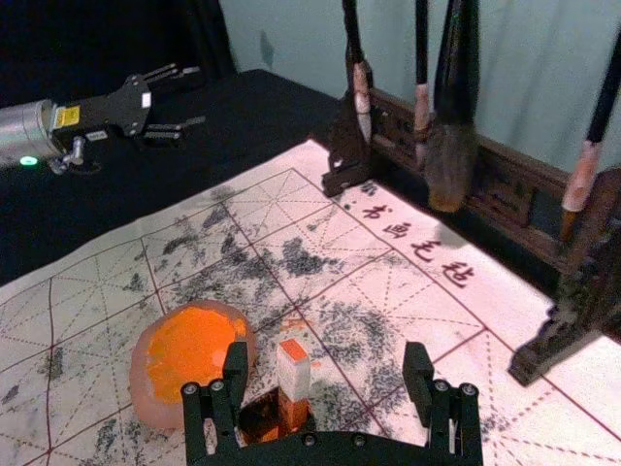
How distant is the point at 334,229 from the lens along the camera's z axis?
372mm

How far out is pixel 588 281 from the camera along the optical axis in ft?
0.629

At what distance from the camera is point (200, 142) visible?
1.941 feet

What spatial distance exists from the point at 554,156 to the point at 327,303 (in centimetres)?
24.5

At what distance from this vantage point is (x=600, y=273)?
190 mm

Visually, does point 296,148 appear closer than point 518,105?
No

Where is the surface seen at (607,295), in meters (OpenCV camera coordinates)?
(0.165, 0.034, 0.208)

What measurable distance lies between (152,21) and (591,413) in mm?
975

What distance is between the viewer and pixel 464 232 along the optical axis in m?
0.328

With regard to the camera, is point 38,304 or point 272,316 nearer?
point 272,316

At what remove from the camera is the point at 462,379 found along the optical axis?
235mm

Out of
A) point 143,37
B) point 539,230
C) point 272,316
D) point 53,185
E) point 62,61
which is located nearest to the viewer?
point 539,230

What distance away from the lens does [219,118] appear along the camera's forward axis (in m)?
0.650

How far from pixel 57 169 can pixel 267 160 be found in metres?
0.241

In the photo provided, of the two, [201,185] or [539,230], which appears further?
[201,185]

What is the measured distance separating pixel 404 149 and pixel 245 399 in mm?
237

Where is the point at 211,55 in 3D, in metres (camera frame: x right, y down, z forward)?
(-0.232, -0.424, 0.907)

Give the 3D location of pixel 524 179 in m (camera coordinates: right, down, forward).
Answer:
(0.127, -0.032, 0.223)

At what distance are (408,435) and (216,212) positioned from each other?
0.306 m

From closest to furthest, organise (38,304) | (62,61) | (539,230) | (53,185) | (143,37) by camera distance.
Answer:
(539,230) < (38,304) < (53,185) < (62,61) < (143,37)

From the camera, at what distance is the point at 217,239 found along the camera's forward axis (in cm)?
39.9

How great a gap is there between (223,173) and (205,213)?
0.279 feet

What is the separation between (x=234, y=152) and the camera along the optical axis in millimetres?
543
